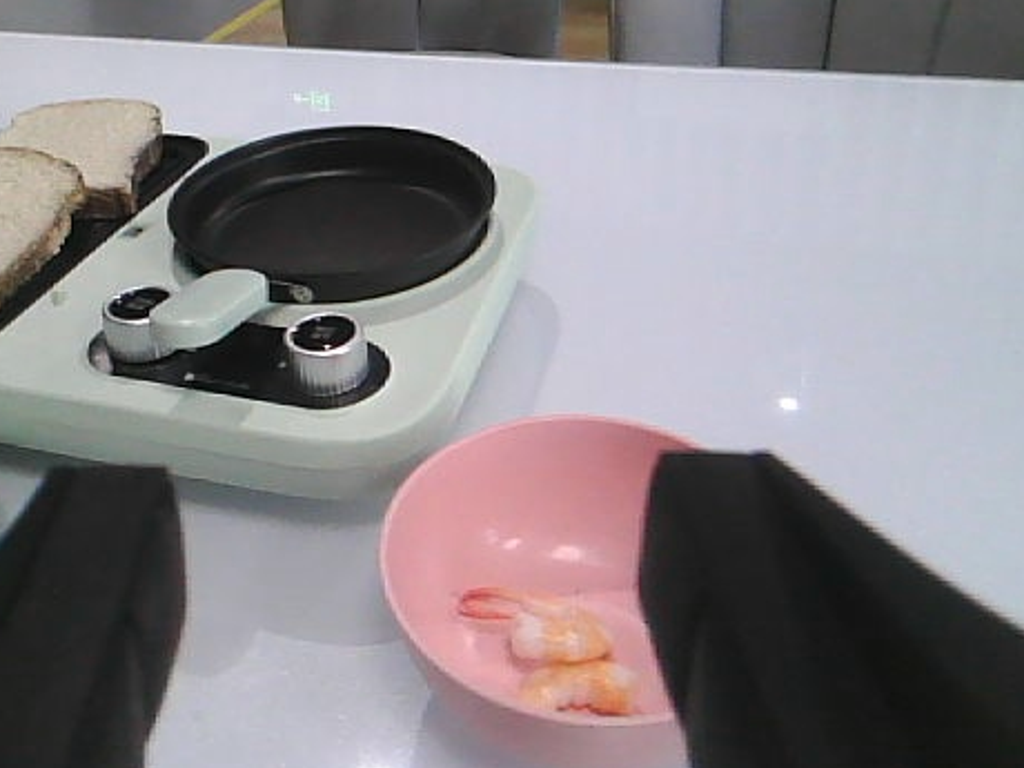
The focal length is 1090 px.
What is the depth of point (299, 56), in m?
0.98
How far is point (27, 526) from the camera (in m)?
0.10
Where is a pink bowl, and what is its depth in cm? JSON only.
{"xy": [533, 504], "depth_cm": 40.5}
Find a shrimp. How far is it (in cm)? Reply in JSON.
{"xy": [566, 686], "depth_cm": 35.5}
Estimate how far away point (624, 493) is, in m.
0.40
